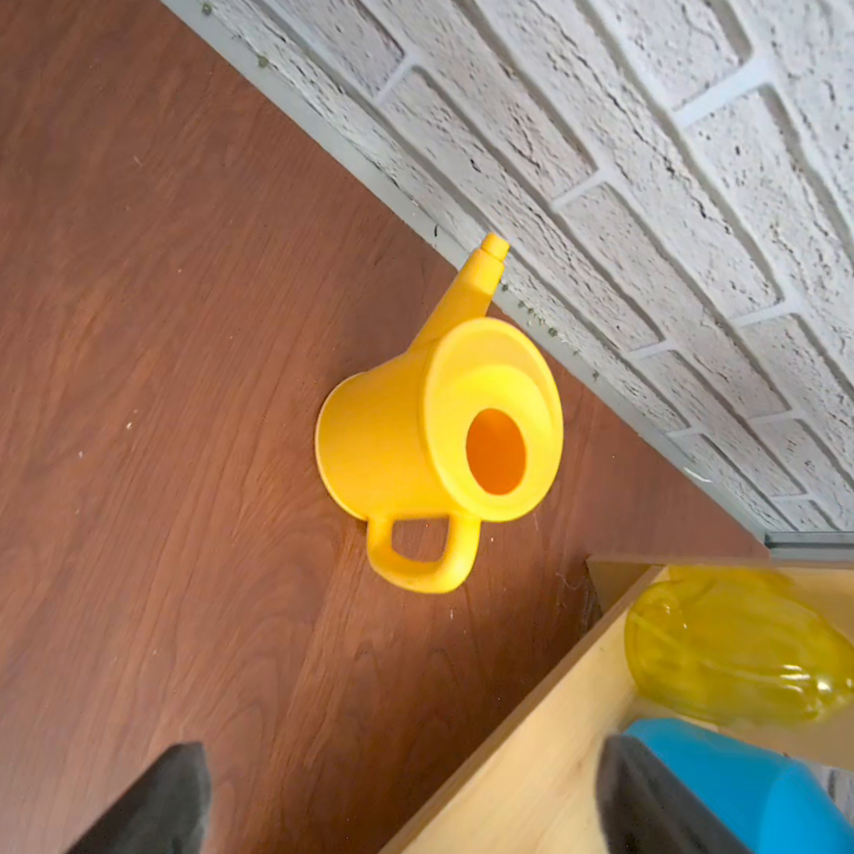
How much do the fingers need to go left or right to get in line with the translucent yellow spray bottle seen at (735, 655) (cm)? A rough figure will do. 20 cm to the right, approximately.
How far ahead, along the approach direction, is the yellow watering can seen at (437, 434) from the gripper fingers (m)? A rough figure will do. Something like 0.16 m.
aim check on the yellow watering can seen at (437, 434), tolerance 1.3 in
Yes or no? yes
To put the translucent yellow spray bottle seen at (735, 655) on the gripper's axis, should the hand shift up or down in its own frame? It's down.
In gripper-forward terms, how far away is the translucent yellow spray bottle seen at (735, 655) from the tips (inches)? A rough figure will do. Roughly 7 in.
